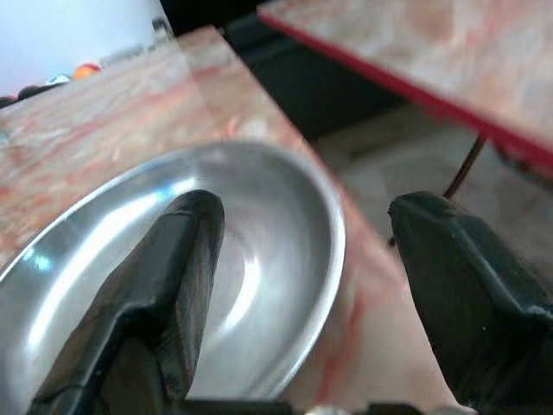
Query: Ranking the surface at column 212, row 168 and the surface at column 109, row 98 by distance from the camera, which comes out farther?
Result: surface at column 109, row 98
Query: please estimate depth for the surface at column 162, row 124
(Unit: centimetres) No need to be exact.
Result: 43
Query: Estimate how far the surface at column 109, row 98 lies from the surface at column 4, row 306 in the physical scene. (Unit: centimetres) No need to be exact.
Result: 48
